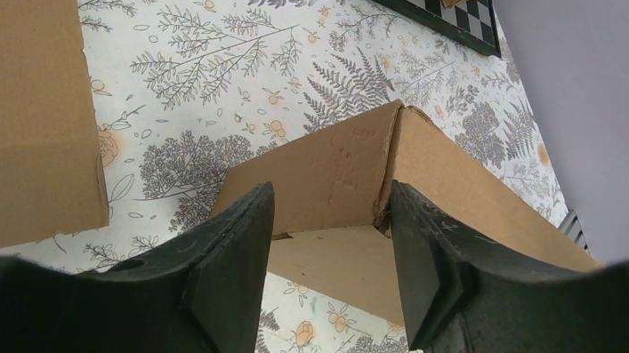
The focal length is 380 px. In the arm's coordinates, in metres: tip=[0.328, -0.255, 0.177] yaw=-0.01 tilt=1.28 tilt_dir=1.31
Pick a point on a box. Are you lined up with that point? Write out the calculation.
Box: pixel (332, 171)
Going straight down, the gripper lands at: (186, 226)
Offset right in the image ≈ 0.024 m
Offset up in the image ≈ 0.017 m
Image right, in the arm's axes = (cos(yaw), sin(yaw)) = (cos(-0.01), sin(-0.01)) = (1.000, -0.010)
Image up, in the arm's axes = (-sin(yaw), cos(yaw)) = (0.010, 1.000)
Move = offset right × image right + offset up × image up = 0.024 × (1.000, -0.010) + 0.017 × (0.010, 1.000) = (0.024, 0.017) m
Target = tip + move = (0.328, -0.255) + (0.024, 0.017) = (0.352, -0.238) m
Distance to move = √(0.024² + 0.017²) = 0.029 m
Lined up (within 0.02 m)? 0.029 ≥ 0.02, so no
